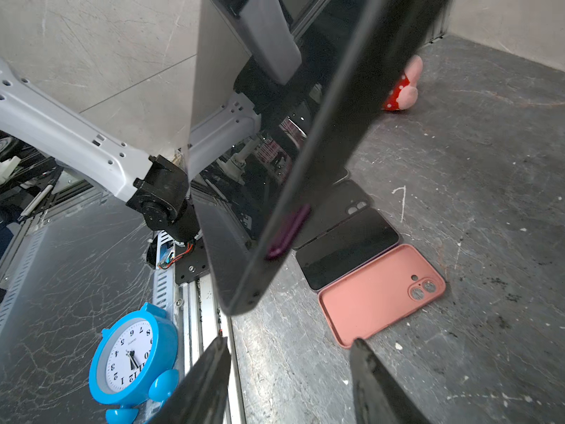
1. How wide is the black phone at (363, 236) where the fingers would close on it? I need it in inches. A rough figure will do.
Approx. 3 inches
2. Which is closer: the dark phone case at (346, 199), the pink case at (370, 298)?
The pink case
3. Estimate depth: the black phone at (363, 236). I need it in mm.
Approx. 361 millimetres
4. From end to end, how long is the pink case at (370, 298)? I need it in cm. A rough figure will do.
Approx. 15 centimetres
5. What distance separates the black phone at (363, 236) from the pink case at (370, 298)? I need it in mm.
Approx. 87 millimetres
